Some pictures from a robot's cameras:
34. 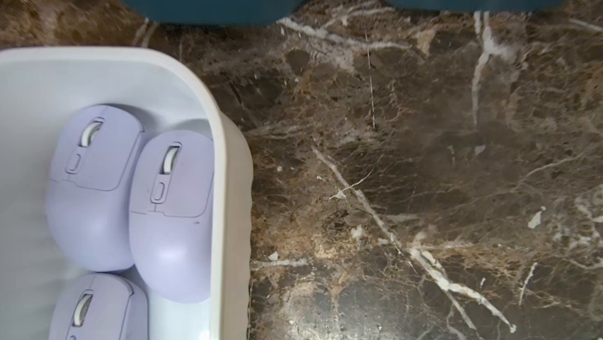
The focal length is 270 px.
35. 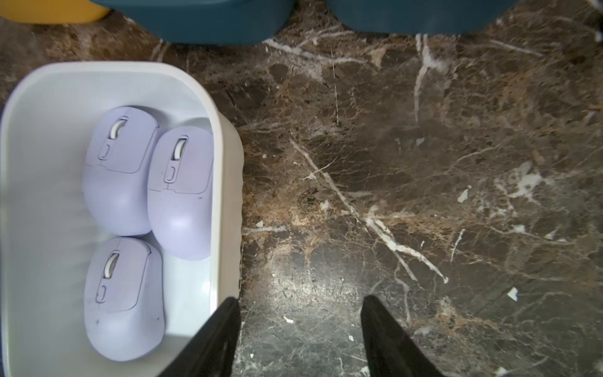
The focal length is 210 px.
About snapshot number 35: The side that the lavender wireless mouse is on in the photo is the left.
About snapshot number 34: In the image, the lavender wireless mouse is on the left.
